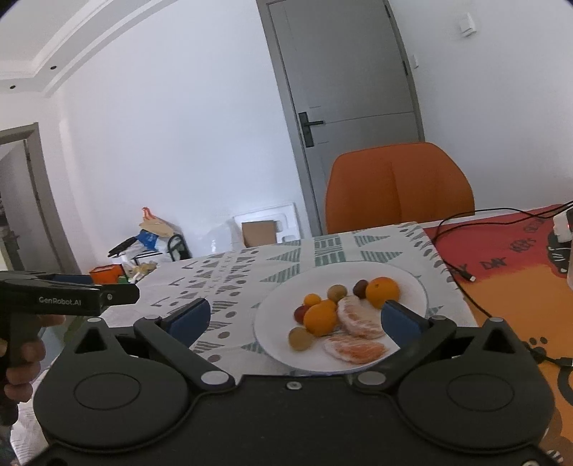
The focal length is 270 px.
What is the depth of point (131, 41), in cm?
142.7
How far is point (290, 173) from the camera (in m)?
1.725
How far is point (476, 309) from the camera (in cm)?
26.7
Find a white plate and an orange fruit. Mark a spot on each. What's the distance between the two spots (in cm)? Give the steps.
White plate: pixel (275, 321), depth ≈ 31.7 cm
Orange fruit: pixel (383, 288), depth ≈ 30.5 cm
Offset across the image ≈ 13.6 cm
Depth offset = 31.7 - 30.5 = 1.2 cm
Total distance = sqrt(offset across the image^2 + depth offset^2) = sqrt(13.6^2 + 1.2^2) = 13.7 cm
